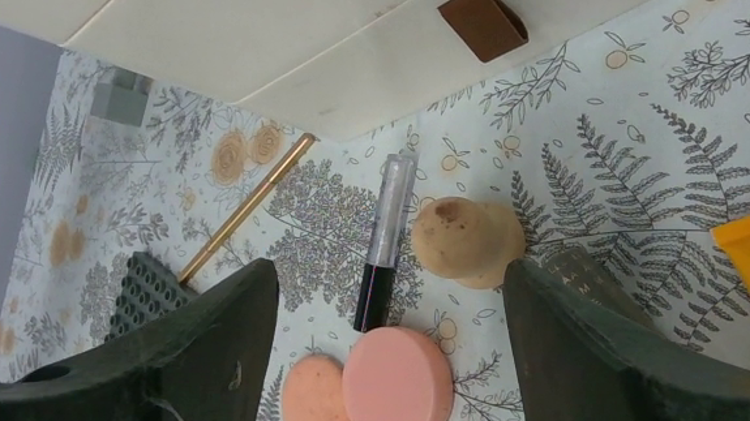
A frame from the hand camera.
Between the matte salmon-pink round disc at (397, 378) and the grey studded baseplate at (150, 293), which has the smaller pixel column number, counting from the image's left edge: the grey studded baseplate at (150, 293) or the matte salmon-pink round disc at (397, 378)?
[1] the grey studded baseplate [2] the matte salmon-pink round disc
=> 1
Numbering the items starting from the image's right edge, which gets number 1, the grey studded baseplate at (150, 293) or the matte salmon-pink round disc at (397, 378)?
[1] the matte salmon-pink round disc [2] the grey studded baseplate
=> 1
Suppose the lens is sharp at the distance of the matte salmon-pink round disc at (397, 378). Is the grey studded baseplate at (150, 293) blurry from being in front of the focus or behind the focus?
[1] in front of the focus [2] behind the focus
=> 2
In a depth visualization where nearer surfaces are drawn brighter, which would appear brighter, the grey studded baseplate at (150, 293) or the matte salmon-pink round disc at (397, 378)?
[1] the grey studded baseplate [2] the matte salmon-pink round disc
=> 2
